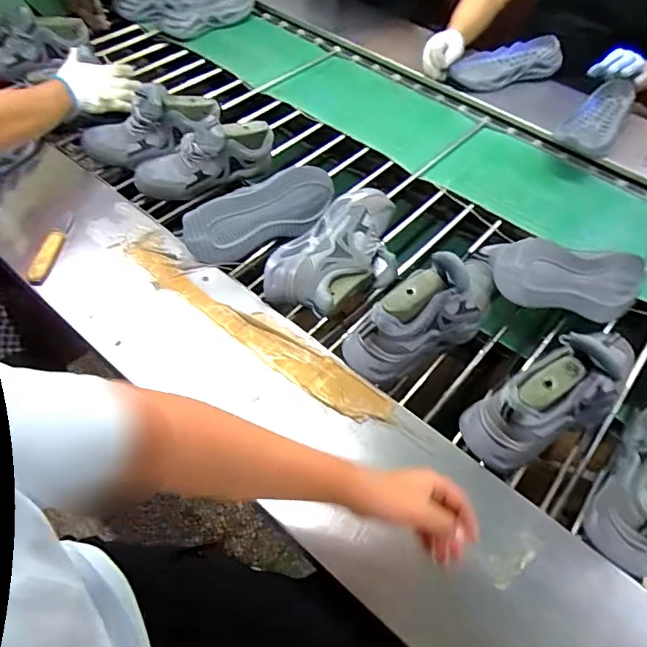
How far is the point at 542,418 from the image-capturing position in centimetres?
62.8

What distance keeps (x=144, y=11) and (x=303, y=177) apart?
793mm

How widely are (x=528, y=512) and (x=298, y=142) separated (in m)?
0.921

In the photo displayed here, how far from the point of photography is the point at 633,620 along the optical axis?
55.8 centimetres

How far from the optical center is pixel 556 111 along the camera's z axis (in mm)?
1171

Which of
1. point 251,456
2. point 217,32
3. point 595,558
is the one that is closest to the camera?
point 251,456

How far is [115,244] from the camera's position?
846mm

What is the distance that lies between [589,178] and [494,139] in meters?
0.233

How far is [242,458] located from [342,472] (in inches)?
3.91

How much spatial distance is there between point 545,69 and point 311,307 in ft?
3.184

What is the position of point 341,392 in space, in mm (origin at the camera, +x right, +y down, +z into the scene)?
(26, 102, 707)

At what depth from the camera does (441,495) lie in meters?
0.483

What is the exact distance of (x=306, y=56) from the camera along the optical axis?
4.159 feet

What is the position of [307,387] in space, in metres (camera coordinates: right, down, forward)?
(-0.023, 0.095, 0.711)

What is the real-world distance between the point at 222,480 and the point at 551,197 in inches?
36.64

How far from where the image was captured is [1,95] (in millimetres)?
803

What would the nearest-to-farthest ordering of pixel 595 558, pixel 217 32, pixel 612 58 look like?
1. pixel 595 558
2. pixel 612 58
3. pixel 217 32

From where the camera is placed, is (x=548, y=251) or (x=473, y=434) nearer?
(x=473, y=434)

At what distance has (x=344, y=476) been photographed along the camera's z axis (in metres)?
0.469

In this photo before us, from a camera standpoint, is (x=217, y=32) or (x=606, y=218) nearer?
(x=606, y=218)

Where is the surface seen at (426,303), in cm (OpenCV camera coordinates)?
(15.1, -2.9, 70.1)

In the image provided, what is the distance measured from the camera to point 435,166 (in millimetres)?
1069
